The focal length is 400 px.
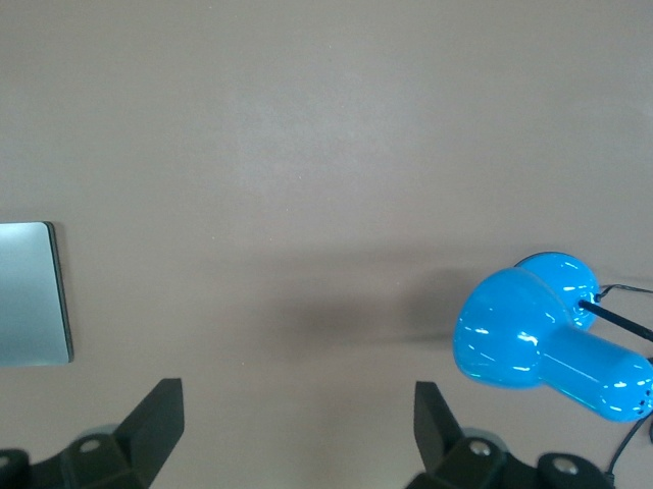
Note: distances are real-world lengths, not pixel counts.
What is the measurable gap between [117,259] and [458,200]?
0.49m

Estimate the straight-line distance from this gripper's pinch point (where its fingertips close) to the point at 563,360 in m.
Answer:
0.24

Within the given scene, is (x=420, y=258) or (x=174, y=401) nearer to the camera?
(x=174, y=401)

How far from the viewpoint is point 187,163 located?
540 millimetres

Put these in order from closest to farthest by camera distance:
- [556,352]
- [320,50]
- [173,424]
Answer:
[173,424], [556,352], [320,50]

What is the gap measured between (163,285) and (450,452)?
53.5 cm

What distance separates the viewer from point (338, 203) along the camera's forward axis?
1.792ft

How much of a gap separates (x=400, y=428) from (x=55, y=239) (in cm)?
57.6

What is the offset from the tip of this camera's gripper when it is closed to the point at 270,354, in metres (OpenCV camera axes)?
(-0.075, 0.099, 0.417)

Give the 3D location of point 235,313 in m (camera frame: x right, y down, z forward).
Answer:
(-0.136, 0.097, 0.572)

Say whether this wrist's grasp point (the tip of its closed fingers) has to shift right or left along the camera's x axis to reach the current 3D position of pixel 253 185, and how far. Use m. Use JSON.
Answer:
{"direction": "left", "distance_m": 0.093}

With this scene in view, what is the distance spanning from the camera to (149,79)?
0.52 metres

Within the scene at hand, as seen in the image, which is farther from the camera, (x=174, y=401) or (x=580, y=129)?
(x=580, y=129)

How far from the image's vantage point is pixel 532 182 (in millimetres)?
539

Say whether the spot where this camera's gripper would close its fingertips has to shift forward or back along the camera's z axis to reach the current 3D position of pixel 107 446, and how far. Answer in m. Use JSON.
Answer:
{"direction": "back", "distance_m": 0.060}

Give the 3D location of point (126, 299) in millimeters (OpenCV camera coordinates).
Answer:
(-295, 77, 570)

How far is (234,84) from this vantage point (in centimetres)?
52.3

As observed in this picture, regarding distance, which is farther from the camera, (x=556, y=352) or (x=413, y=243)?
(x=413, y=243)

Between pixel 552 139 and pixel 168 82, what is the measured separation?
522 millimetres

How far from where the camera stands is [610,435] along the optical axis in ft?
1.95

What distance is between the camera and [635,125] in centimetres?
52.6

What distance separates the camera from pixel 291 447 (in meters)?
0.60

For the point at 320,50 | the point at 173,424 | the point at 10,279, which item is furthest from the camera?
the point at 10,279

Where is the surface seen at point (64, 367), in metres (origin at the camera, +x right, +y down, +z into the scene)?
(-0.397, 0.182, 0.587)

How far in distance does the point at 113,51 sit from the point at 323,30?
280 mm

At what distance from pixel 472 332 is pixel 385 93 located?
0.34 meters

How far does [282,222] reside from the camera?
21.70 inches
